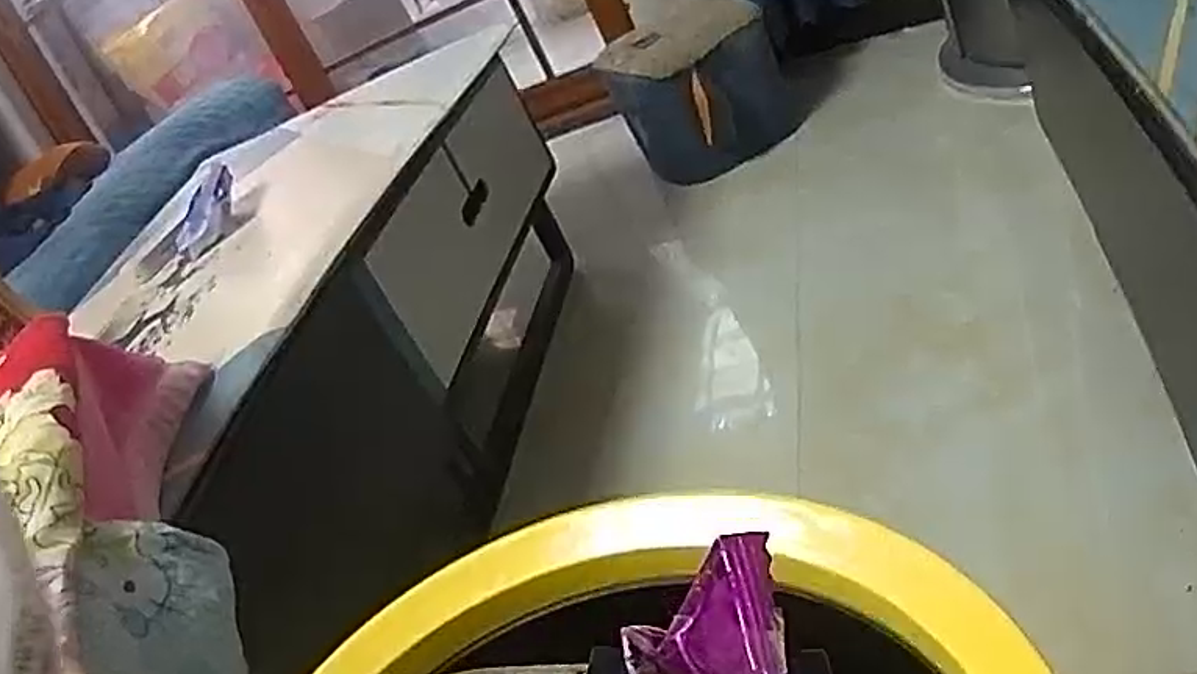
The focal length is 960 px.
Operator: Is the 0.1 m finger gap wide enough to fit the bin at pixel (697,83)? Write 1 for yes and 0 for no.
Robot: 0
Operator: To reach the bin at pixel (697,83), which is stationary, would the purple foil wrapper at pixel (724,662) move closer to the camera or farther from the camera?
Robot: Farther
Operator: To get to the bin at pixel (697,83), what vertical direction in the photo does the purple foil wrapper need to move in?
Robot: Up
